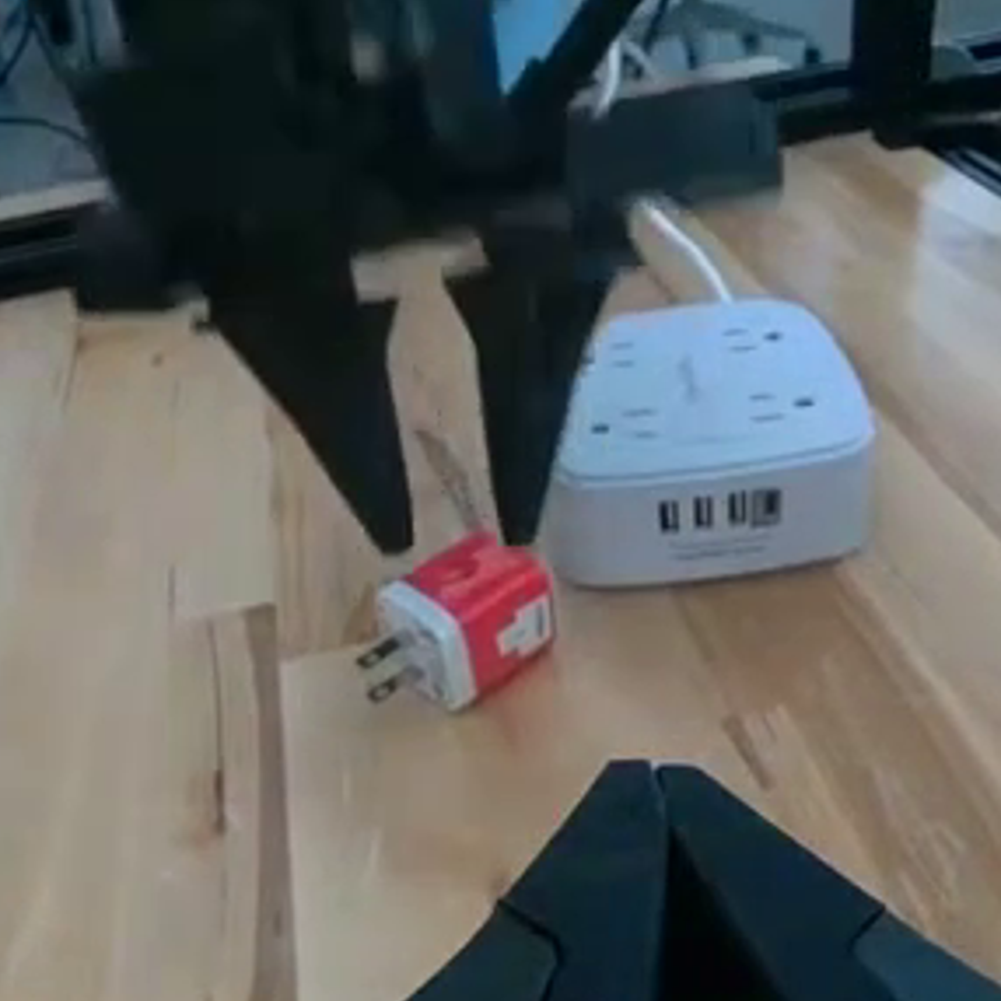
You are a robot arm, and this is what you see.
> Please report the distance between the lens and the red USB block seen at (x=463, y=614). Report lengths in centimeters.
31.4 cm
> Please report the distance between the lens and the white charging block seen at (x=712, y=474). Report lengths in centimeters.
34.1 cm
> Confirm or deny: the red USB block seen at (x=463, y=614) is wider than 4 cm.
yes
